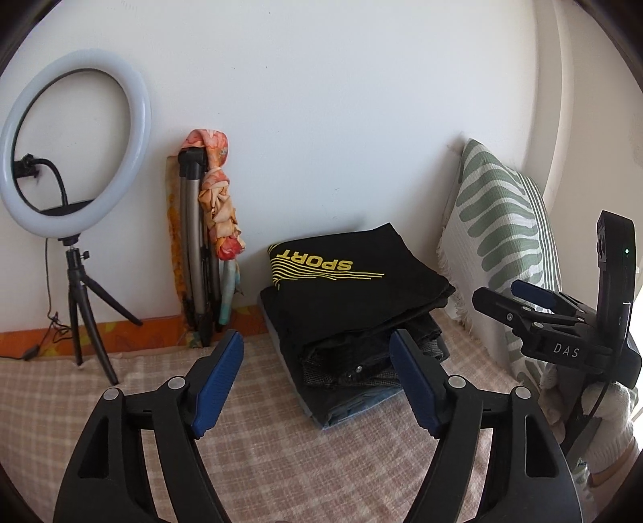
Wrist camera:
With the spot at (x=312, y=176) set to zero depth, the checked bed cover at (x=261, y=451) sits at -0.15 m.
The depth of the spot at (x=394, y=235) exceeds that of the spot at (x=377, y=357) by 0.18 m.
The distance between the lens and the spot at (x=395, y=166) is 0.45 m.
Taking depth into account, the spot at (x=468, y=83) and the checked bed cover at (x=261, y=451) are 0.82 m apart.
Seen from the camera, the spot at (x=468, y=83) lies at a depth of 0.39 m.
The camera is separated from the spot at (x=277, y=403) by 0.31 m.
